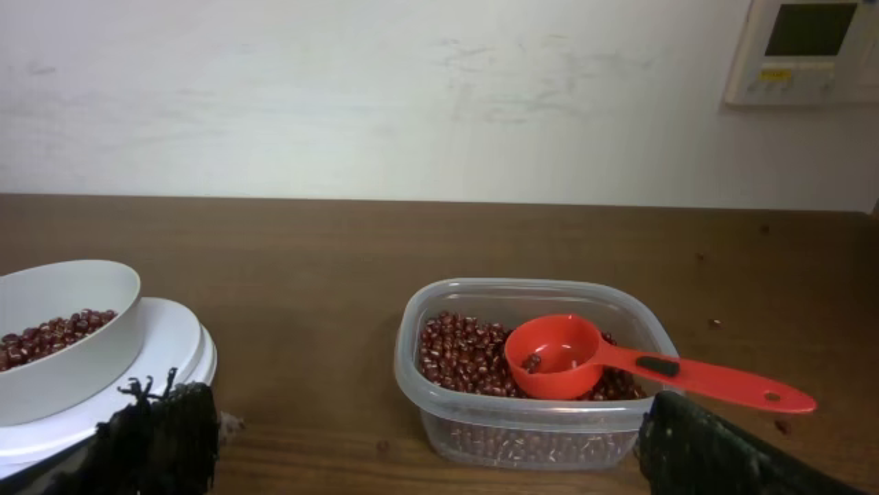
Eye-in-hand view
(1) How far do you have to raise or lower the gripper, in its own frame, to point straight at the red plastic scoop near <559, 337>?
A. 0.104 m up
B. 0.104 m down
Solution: B. 0.104 m down
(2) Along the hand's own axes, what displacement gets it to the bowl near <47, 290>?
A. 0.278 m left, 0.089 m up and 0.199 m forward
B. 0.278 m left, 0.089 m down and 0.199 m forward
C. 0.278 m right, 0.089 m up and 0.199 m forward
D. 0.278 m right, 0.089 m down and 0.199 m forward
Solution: B. 0.278 m left, 0.089 m down and 0.199 m forward
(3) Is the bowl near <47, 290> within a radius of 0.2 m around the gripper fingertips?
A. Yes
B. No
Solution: B. No
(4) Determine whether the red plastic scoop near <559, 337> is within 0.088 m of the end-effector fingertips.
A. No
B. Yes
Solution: A. No
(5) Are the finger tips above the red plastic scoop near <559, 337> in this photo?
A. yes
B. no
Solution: B. no
